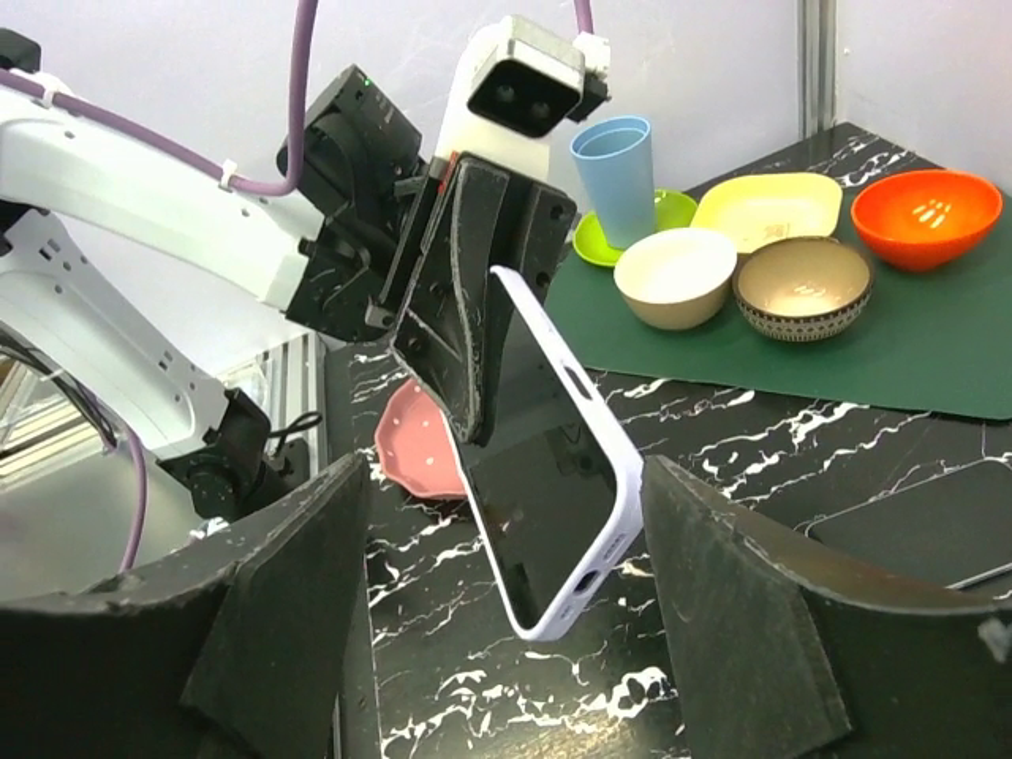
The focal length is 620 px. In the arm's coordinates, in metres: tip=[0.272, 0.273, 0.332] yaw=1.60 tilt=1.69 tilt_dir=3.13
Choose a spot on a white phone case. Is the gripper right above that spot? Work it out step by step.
White phone case: pixel (623, 525)
Going straight down, the gripper lands at: (559, 582)
Error right in the image ≈ 0.023 m
Error up in the image ≈ 0.003 m
Image right, in the arm's axes = (cos(yaw), sin(yaw)) = (cos(1.60), sin(1.60)) = (-0.029, 1.000)
Image up, in the arm's axes = (-sin(yaw), cos(yaw)) = (-1.000, -0.029)
Move = error right × image right + error up × image up = 0.023 × (-0.029, 1.000) + 0.003 × (-1.000, -0.029) = (-0.004, 0.023) m
Target = tip + move = (0.272, 0.273) + (-0.004, 0.023) = (0.268, 0.296) m
Distance to move = √((-0.004)² + 0.023²) = 0.023 m
Lined up (within 0.02 m)? 0.023 ≥ 0.02, so no
